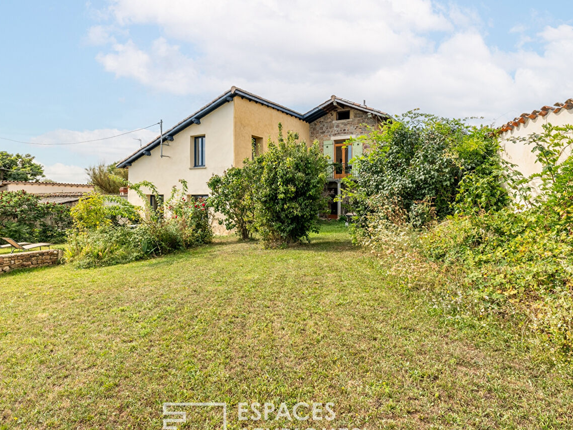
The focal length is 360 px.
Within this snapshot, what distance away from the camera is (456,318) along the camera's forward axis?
14.6 ft

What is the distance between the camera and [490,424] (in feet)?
9.03

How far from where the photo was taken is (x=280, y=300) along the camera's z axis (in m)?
5.38

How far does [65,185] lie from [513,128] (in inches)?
1108

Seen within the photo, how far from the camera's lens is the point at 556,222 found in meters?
5.26

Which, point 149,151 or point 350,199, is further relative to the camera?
point 149,151

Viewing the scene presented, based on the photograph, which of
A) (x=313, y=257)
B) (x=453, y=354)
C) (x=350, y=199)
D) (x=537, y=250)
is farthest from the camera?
(x=350, y=199)

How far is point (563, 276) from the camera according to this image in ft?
13.3

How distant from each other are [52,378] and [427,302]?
4415mm

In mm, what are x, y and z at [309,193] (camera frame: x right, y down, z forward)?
(592, -603, 9991)

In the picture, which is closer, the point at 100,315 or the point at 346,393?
the point at 346,393

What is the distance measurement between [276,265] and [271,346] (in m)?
3.82

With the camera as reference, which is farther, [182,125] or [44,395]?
[182,125]

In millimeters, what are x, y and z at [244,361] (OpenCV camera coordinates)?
(-421, 1424, 3594)

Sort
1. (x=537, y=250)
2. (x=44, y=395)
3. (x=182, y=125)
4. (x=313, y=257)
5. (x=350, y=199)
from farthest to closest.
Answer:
(x=182, y=125) > (x=350, y=199) > (x=313, y=257) > (x=537, y=250) > (x=44, y=395)

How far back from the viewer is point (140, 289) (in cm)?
615

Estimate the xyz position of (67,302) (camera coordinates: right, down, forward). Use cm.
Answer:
(-345, 138, 556)

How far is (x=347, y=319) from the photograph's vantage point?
4597 mm

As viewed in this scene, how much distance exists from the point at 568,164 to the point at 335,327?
418 cm

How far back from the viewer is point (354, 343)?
156 inches

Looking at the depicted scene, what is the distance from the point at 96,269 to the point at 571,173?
8936mm

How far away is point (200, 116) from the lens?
1525cm

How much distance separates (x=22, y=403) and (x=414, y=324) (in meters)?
3.97
